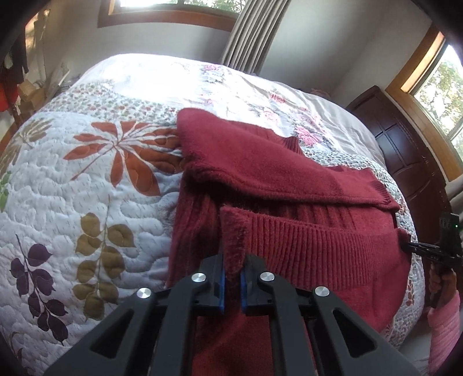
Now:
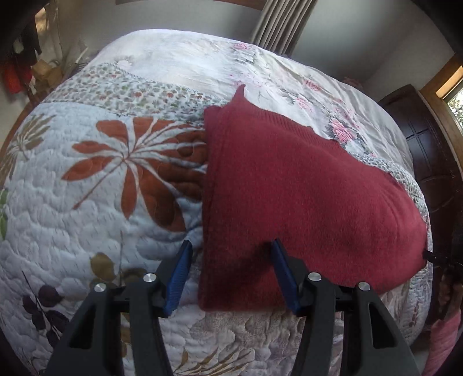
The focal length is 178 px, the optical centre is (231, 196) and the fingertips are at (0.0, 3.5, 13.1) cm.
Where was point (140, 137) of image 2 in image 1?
[126, 132]
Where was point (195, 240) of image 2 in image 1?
[168, 201]
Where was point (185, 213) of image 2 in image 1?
[160, 182]
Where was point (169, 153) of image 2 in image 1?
[148, 142]
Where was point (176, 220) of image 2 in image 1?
[152, 187]
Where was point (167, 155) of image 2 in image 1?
[147, 143]
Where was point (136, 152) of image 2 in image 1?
[123, 141]
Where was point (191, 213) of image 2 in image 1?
[164, 182]
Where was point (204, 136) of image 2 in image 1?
[175, 132]
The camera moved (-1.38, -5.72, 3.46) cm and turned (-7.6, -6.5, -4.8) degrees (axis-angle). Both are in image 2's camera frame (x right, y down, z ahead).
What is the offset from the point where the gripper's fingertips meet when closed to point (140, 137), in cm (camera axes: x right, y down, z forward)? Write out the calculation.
Same point in image 1: (126, 132)
Lens distortion: too large to triangulate
Depth by eye ≈ 14.8 cm
Right of the camera ≈ -8.7 cm
Down from the camera ≈ -5.7 cm
Offset = (right, down, depth) − fingertips = (-8.7, -5.7, 14.8) − (0.0, 3.5, 13.1) = (-8.7, -9.2, 1.7) cm
Between the fingers? no
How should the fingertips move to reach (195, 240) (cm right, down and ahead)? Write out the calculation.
Same point in image 1: (168, 201)
Lens distortion: small
With the camera's turn undone = (168, 201) rotated by (7.6, 6.5, 4.8) degrees = (190, 173)
Shift in y = 173 − 240 = -67 px
Pixels from centre = 173 − 196 = -23 px
Depth = (focal length × move down − pixels from centre × move ahead) ÷ shift = (178 × (-5.72) − (-23) × 3.46) ÷ (-67) = (-1018.16 − (-79.58)) ÷ (-67) = -938.58 ÷ (-67) = 14.0 cm
Right of the camera ≈ -2.9 cm
Down from the camera ≈ 3.6 cm
Offset = (right, down, depth) − fingertips = (-2.9, 3.6, 14.0) − (0.0, 3.5, 13.1) = (-2.9, 0.1, 0.9) cm
Between the fingers? maybe
